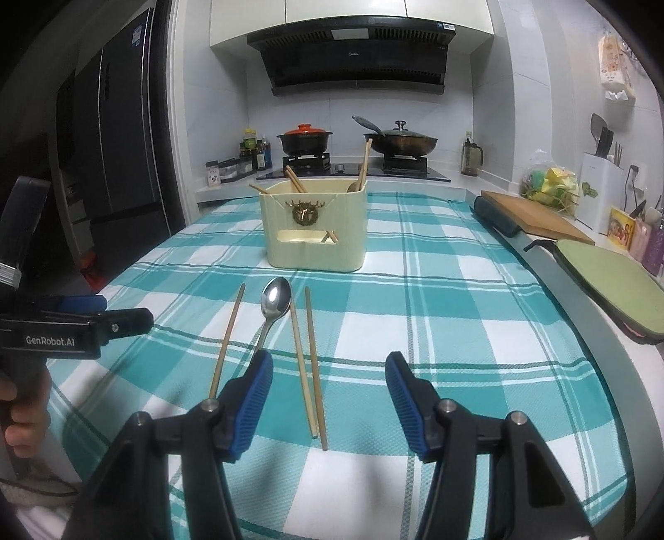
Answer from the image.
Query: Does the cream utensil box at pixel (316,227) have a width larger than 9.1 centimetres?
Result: yes
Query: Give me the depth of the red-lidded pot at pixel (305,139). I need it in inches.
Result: That's 37.0 inches.
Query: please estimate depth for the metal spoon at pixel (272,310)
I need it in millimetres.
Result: Approximately 306 millimetres.
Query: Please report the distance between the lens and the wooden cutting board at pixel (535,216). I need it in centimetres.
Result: Around 41.0 centimetres.
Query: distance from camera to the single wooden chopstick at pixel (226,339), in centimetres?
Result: Approximately 27.5 centimetres.
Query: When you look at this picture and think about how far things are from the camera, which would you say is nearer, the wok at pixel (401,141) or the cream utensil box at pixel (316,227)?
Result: The cream utensil box is closer to the camera.
